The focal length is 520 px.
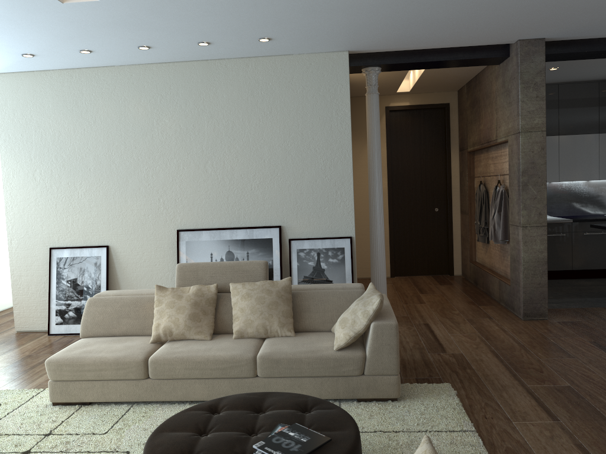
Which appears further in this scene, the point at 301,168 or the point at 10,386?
the point at 301,168

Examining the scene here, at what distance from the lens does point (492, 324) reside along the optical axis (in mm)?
5592

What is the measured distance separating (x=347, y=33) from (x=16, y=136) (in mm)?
3916

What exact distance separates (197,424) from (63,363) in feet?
5.41

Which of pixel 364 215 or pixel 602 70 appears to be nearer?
pixel 602 70

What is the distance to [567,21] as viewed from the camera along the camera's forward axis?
16.2ft

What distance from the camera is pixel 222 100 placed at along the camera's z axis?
5.79 metres

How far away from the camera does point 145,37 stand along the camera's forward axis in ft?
16.0

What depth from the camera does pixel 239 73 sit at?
18.9 feet

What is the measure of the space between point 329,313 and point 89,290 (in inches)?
125

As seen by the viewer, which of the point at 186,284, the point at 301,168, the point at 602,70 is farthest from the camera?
the point at 602,70

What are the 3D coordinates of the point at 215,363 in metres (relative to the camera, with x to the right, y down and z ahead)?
(-0.62, 0.97, 3.72)

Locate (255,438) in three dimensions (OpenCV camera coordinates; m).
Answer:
(-0.23, 1.01, 2.50)

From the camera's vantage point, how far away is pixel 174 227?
5935mm

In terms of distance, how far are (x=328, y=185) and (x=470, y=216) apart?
321cm

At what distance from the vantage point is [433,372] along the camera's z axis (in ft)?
14.0

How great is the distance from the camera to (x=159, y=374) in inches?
148

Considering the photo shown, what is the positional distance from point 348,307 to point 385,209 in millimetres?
4637

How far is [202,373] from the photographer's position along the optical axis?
3730mm

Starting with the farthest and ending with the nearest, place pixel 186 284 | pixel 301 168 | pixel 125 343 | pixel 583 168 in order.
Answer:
pixel 583 168
pixel 301 168
pixel 186 284
pixel 125 343

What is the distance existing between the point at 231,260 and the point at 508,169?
3.49m

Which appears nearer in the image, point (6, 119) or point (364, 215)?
point (6, 119)

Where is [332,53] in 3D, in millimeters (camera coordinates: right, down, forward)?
(316, -1874, 5663)
